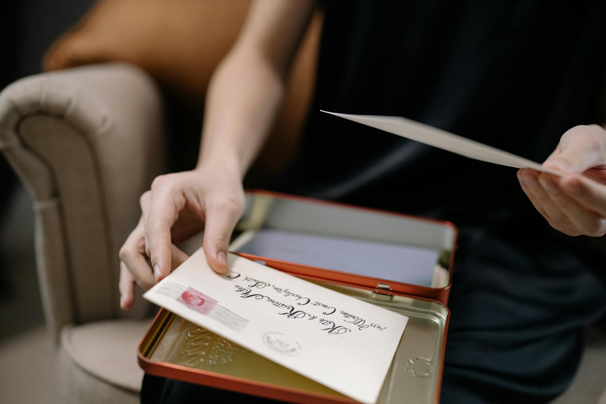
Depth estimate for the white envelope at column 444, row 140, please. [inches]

Close to 14.9 inches.

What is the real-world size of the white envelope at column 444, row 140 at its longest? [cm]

I make the white envelope at column 444, row 140 about 16.9 centimeters.

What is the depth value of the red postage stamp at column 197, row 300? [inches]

Looks like 16.2 inches.

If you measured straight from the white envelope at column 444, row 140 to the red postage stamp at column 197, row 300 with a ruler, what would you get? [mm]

Estimated: 211 millimeters.

